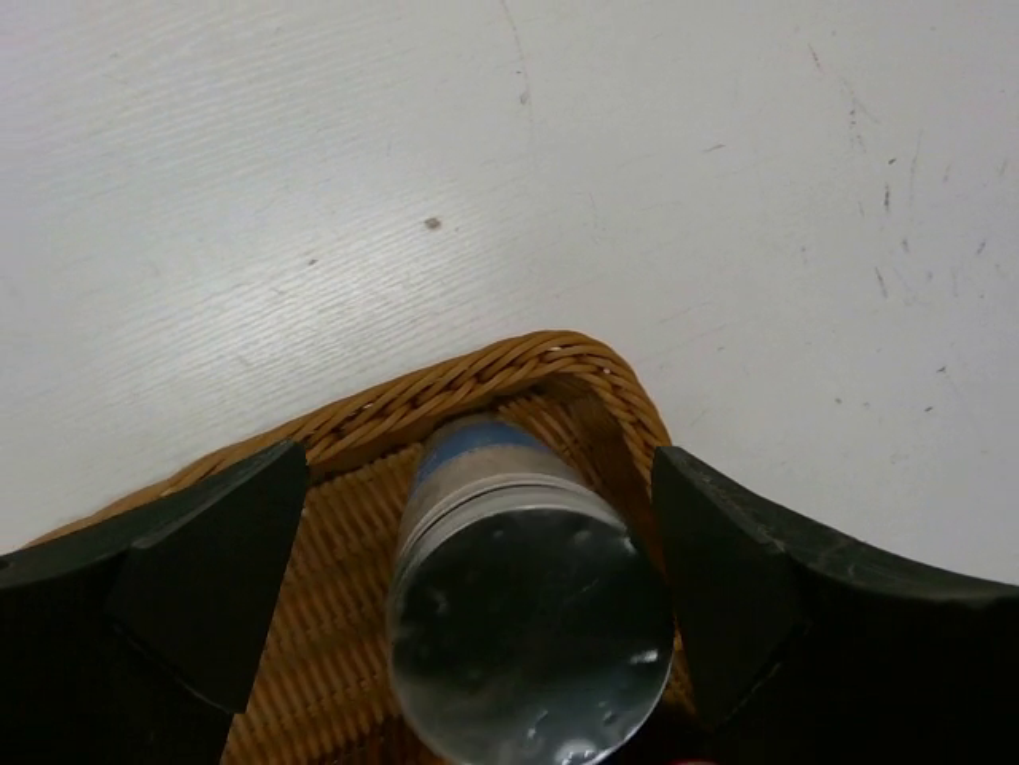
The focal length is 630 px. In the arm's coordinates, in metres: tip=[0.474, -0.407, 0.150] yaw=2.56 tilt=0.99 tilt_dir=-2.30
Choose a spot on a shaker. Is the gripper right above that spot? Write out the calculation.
Shaker: at (526, 630)
Spot straight below the gripper: (464, 457)
Error right in the image ≈ 0.006 m
Error up in the image ≈ -0.033 m
Image right, in the arm's axes = (cos(yaw), sin(yaw)) = (cos(2.56), sin(2.56)) = (-0.836, 0.549)
Image up, in the arm's axes = (-sin(yaw), cos(yaw)) = (-0.549, -0.836)
Move = error right × image right + error up × image up = 0.006 × (-0.836, 0.549) + (-0.033) × (-0.549, -0.836) = (0.013, 0.031) m
Goal = tip + move = (0.474, -0.407) + (0.013, 0.031) = (0.487, -0.376) m
Distance to move = √(0.013² + 0.031²) = 0.034 m
Lined up (within 0.02 m)? 0.034 ≥ 0.02, so no
